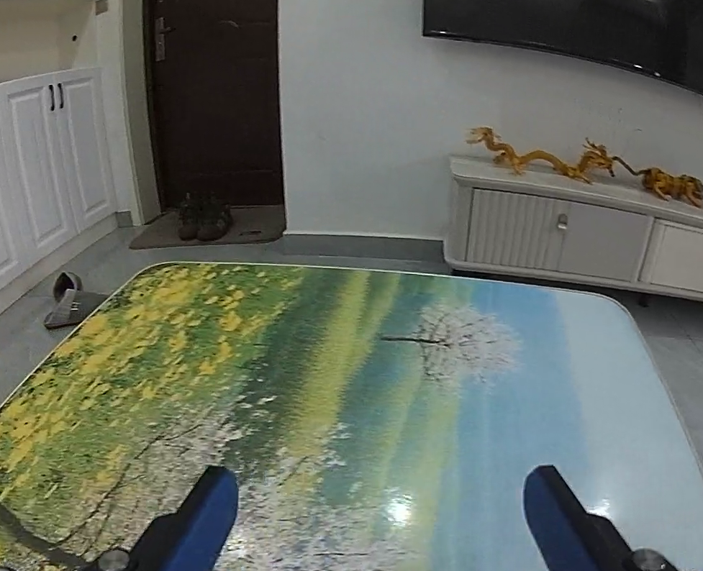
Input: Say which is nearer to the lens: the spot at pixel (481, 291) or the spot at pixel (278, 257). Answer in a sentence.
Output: When the spot at pixel (481, 291) and the spot at pixel (278, 257) are compared by distance to the camera, the closer is the spot at pixel (481, 291).
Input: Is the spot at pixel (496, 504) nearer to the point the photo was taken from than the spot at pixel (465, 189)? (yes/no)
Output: Yes.
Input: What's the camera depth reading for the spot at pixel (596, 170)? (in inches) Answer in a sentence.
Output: The spot at pixel (596, 170) appears at a camera distance of 49.8 inches.
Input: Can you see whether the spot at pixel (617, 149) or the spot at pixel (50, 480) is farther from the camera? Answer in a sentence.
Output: Depth comparison of the spot at pixel (617, 149) and the spot at pixel (50, 480): the farther is the spot at pixel (617, 149).
